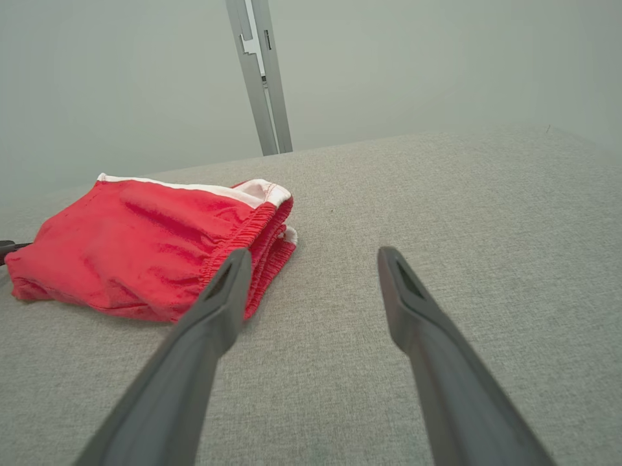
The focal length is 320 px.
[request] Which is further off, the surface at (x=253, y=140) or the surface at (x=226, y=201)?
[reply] the surface at (x=253, y=140)
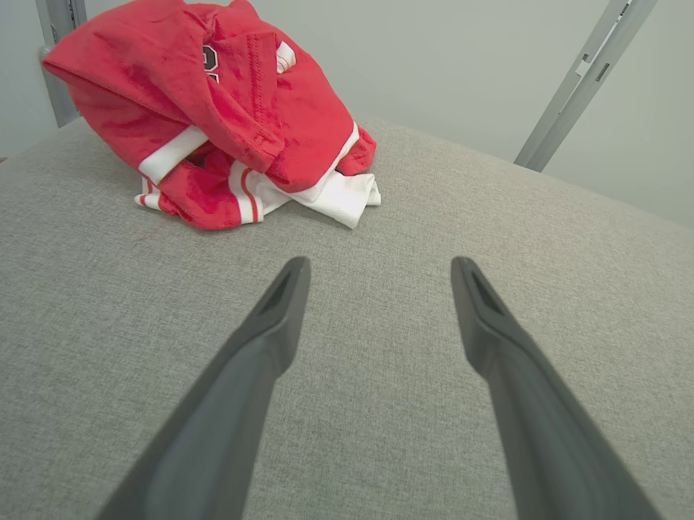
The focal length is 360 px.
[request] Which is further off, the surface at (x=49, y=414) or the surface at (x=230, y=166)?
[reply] the surface at (x=230, y=166)
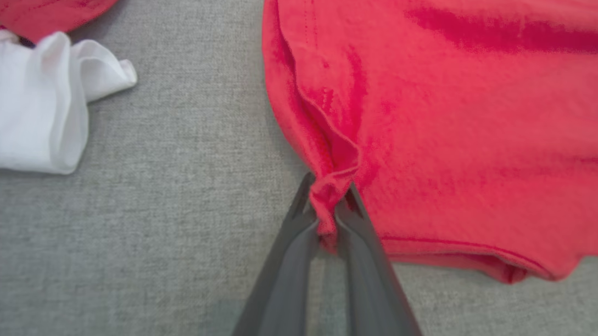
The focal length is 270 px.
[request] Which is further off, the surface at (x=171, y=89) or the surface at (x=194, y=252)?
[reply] the surface at (x=171, y=89)
